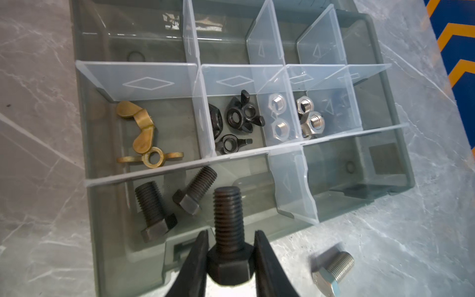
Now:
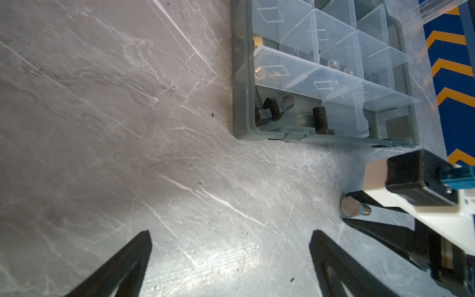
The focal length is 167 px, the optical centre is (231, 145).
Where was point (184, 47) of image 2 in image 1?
[41, 158]
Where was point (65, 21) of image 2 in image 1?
out of view
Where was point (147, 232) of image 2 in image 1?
moved
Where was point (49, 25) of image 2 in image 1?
out of view
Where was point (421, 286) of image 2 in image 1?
out of view
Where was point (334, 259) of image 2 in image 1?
on the gripper
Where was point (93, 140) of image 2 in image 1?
out of view
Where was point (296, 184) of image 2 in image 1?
hidden
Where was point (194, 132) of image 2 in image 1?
[69, 271]
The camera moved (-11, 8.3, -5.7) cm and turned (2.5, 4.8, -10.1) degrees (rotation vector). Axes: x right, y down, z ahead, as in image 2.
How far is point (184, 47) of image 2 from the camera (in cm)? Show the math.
Match in image 1: (41, 158)
Lens distortion: small, but non-square pixels can throw off triangulation
Estimated depth ≈ 17.4 cm
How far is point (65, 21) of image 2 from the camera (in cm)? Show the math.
Match in image 1: out of view, so can't triangulate
Estimated depth ≈ 13.6 cm
